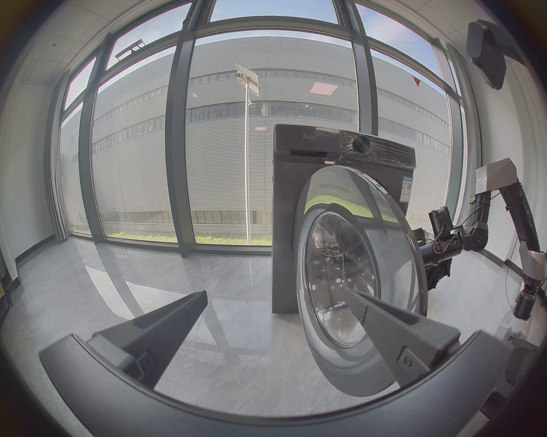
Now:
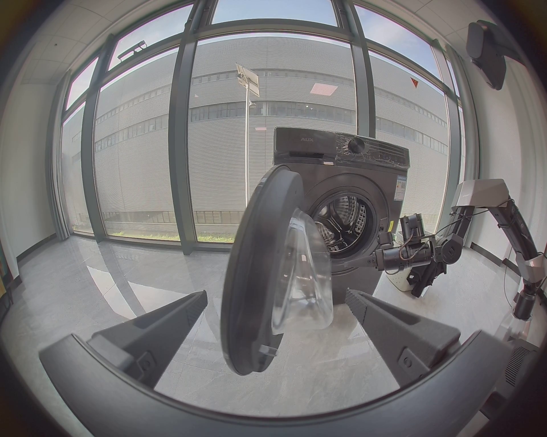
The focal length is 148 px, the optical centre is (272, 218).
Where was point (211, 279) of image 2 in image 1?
[210, 282]
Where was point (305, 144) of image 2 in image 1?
[307, 142]
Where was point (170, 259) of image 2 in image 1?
[168, 261]
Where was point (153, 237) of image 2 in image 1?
[152, 238]
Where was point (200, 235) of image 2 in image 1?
[200, 236]
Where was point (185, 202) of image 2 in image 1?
[184, 203]
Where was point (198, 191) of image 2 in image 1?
[198, 191]
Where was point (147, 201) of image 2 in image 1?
[145, 201]
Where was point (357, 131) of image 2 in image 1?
[360, 131]
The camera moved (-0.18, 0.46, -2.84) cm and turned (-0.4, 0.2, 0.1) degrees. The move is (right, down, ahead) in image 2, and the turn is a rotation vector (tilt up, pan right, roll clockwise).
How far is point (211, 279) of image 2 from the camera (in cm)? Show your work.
Match in image 1: (210, 282)
Lens distortion: too large to triangulate
Depth by eye ≈ 91.1 cm
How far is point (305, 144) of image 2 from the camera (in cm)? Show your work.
Match in image 1: (307, 142)
Lens distortion: too large to triangulate
Depth by eye ≈ 45.0 cm
